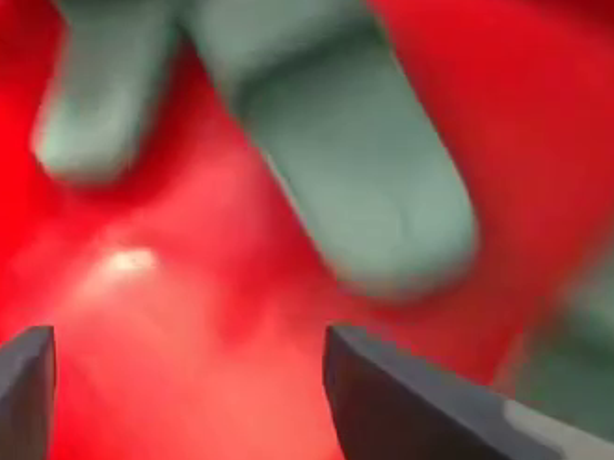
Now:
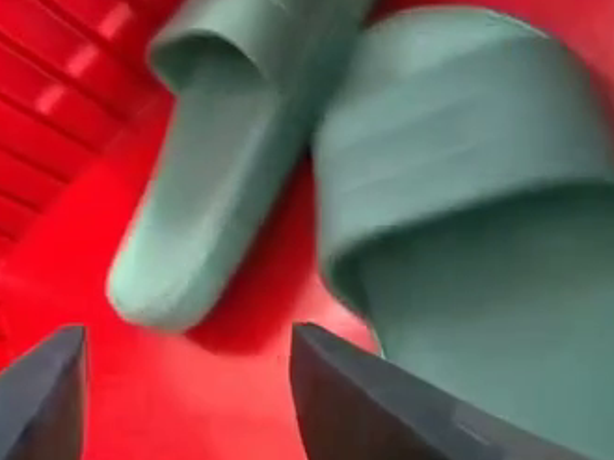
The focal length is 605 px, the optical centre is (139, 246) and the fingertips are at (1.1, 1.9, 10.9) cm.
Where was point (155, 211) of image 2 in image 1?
[67, 99]
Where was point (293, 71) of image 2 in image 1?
out of view
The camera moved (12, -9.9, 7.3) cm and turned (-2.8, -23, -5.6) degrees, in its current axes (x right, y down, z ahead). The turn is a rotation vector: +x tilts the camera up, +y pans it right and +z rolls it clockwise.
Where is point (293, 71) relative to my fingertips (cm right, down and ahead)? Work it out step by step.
Same point in image 1: out of view, so can't triangulate
Depth by eye ≈ 26.2 cm
Right of the camera = (x - centre x) · depth / focal length = (293 - 139) · 26.2 / 605 = 6.7 cm
Down from the camera = (y - centre y) · depth / focal length = (71 - 246) · 26.2 / 605 = -7.6 cm
Offset = (right, down, depth) - fingertips = (6.7, -7.6, 26.2) - (1.1, 1.9, 10.9) = (5.6, -9.5, 15.3) cm
Between the fingers? no
